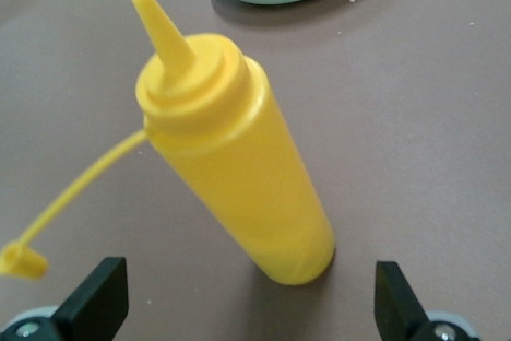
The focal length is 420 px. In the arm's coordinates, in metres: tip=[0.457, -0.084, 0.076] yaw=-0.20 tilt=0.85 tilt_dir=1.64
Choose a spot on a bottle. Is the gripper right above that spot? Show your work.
Bottle: at (237, 168)
Going straight down, the gripper lands at: (307, 320)
Error right in the picture: about 0.007 m (measured in the arm's xy plane; from this camera angle, the point appears left of the landing spot)
Error up in the picture: about 0.020 m
Picture right, in the arm's axes = (cos(yaw), sin(yaw)) = (cos(-0.20), sin(-0.20)) = (0.980, -0.199)
Picture up, in the arm's axes = (-sin(yaw), cos(yaw)) = (0.199, 0.980)
Move = error right * picture right + error up * picture up = 0.007 * (0.980, -0.199) + 0.020 * (0.199, 0.980) = (0.011, 0.018) m
Goal = tip + move = (0.457, -0.084) + (0.011, 0.018) = (0.468, -0.066) m
Distance to move = sqrt(0.011^2 + 0.018^2) = 0.021 m
Lined up (within 0.02 m)? 0.021 >= 0.02, so no
